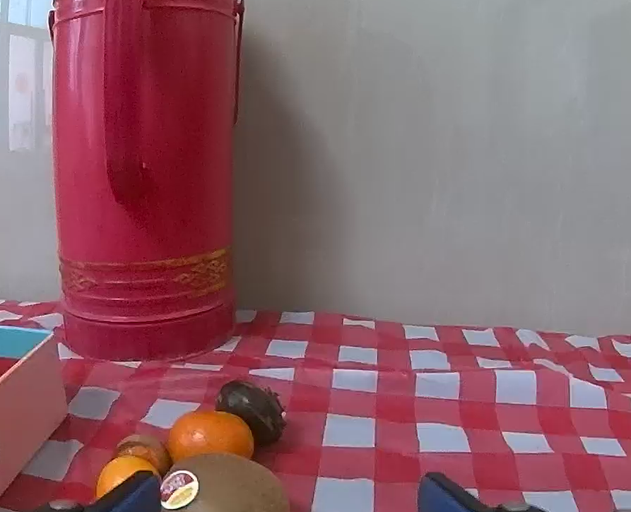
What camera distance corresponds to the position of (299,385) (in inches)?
13.43

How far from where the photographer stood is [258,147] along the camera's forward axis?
1.618 feet

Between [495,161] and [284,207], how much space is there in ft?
0.678

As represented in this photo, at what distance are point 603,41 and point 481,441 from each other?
1.347ft

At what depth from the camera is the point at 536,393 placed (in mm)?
334

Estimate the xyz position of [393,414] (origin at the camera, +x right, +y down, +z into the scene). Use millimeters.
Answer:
(50, 99, 320)

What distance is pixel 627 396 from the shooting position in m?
0.334

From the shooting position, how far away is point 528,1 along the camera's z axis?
44.1 centimetres

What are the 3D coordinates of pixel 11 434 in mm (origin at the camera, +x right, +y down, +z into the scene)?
(-157, 86, 228)

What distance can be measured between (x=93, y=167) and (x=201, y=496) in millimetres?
250

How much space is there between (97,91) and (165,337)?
18.7 cm

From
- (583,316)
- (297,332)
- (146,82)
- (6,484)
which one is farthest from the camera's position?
(583,316)

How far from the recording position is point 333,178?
494mm

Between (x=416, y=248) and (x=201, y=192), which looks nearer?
(x=201, y=192)

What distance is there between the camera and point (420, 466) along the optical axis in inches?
10.57

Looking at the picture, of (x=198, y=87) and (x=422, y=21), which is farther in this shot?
(x=422, y=21)

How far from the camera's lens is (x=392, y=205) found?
1.623 ft

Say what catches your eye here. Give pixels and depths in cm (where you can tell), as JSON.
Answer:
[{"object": "mandarin", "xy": [211, 435], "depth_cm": 23.4}, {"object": "checked tablecloth", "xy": [517, 414], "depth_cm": 32.1}, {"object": "dark water chestnut", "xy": [252, 407]}, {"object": "grey wall", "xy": [552, 124], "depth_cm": 46.5}, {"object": "small orange fruit", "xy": [125, 475]}, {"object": "tall red thermos", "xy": [146, 159], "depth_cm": 34.2}]
